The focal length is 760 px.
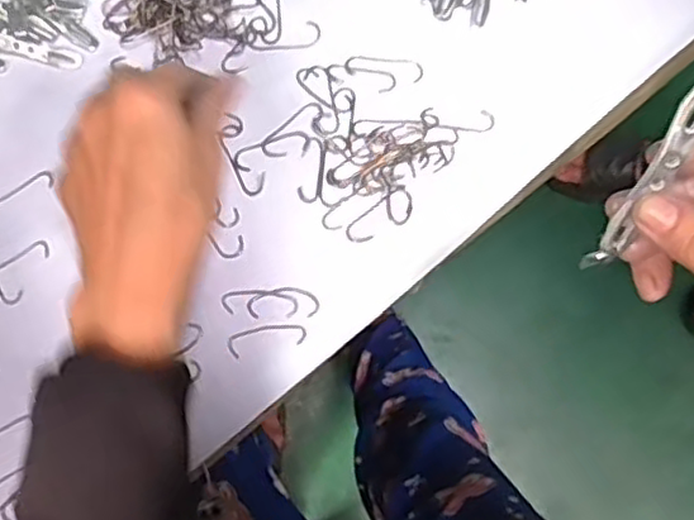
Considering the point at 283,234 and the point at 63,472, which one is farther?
the point at 283,234

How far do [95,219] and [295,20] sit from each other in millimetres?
213

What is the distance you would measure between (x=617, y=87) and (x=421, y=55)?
12.2 centimetres

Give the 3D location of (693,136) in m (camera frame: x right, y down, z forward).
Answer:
(0.107, -0.039, 0.243)

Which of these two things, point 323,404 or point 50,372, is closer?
point 50,372

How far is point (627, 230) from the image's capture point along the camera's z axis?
0.27 meters

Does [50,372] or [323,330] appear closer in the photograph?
[50,372]

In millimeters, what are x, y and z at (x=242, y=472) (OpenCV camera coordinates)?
(-83, 166, 605)

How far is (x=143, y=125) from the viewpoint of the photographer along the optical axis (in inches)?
11.85

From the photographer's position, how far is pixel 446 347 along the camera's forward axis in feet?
3.99

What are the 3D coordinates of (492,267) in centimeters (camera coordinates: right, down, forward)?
(20.8, 0.9, 113.1)

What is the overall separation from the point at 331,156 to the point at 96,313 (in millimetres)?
191

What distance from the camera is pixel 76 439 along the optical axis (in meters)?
0.29

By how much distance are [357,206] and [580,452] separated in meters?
0.84

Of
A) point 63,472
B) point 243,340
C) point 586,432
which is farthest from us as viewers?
point 586,432

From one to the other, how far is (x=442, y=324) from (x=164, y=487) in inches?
37.00

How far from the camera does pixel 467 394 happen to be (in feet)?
3.99

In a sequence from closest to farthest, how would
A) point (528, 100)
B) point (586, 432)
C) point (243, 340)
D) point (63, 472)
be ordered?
point (63, 472)
point (243, 340)
point (528, 100)
point (586, 432)

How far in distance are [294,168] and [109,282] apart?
0.17 meters

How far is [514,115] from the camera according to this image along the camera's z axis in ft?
1.49

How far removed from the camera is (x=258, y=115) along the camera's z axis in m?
0.44

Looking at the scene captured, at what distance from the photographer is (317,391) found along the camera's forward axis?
3.862 ft

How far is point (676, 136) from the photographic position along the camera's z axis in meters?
0.24
